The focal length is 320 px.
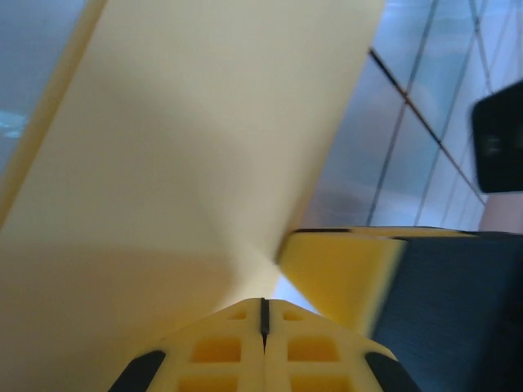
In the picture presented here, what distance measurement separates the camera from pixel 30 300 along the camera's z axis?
65mm

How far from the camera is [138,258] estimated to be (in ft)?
0.268

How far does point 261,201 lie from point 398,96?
0.387 feet

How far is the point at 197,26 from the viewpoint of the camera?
8.2 cm

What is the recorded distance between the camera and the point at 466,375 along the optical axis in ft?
0.286

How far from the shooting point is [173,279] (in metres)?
0.093

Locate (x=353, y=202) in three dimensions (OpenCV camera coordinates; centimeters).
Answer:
(5.0, 0.2, 17.2)

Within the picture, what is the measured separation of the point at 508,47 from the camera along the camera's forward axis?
0.375 m

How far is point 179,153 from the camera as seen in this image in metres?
0.085

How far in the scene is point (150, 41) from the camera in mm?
74

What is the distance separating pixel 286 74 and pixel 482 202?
1.845 feet

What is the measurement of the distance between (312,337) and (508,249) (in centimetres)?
6.1

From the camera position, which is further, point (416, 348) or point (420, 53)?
point (420, 53)

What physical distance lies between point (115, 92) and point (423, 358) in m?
0.103

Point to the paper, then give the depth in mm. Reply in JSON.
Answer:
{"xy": [188, 147], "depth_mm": 87}

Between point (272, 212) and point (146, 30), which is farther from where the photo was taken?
point (272, 212)

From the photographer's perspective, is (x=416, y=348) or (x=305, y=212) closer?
(x=416, y=348)

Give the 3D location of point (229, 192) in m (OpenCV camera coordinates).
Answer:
(-0.010, -0.002, 0.102)
